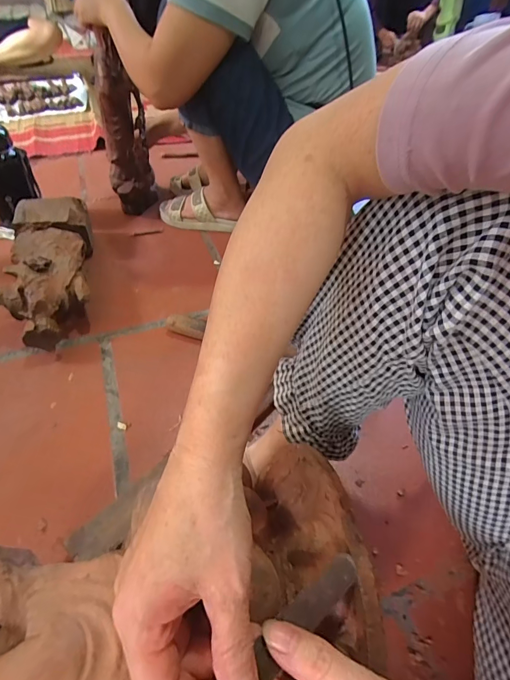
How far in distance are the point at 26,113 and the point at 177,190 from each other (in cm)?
77.6

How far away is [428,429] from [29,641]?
323 mm

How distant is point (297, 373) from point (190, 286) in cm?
46.2

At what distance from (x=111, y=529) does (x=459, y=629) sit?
0.40 meters

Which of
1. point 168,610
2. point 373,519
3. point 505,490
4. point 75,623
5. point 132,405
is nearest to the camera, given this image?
point 168,610

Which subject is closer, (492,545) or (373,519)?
(492,545)

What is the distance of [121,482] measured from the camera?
504mm

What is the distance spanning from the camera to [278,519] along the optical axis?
0.31m

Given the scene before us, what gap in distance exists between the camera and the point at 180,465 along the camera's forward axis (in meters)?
0.21

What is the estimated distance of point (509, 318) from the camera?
0.23m

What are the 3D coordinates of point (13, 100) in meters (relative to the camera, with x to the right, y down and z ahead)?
(-0.886, -0.879, 1.332)

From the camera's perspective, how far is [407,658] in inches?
15.82

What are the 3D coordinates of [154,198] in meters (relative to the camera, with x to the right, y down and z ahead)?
(-0.257, -0.366, 0.946)

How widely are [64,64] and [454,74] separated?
2066 millimetres

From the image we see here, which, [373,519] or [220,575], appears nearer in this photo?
[220,575]

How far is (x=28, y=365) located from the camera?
0.62 meters

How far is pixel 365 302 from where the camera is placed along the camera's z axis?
27.2 cm

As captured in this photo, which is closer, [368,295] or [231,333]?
[231,333]

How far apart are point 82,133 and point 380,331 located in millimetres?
1342

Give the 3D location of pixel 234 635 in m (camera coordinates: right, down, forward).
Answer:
(-0.010, 0.143, 0.189)

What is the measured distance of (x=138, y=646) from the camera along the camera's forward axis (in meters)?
0.18

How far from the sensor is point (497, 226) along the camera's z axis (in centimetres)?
20.0

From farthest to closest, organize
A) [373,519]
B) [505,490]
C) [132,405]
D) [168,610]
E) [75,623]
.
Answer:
1. [132,405]
2. [373,519]
3. [505,490]
4. [75,623]
5. [168,610]
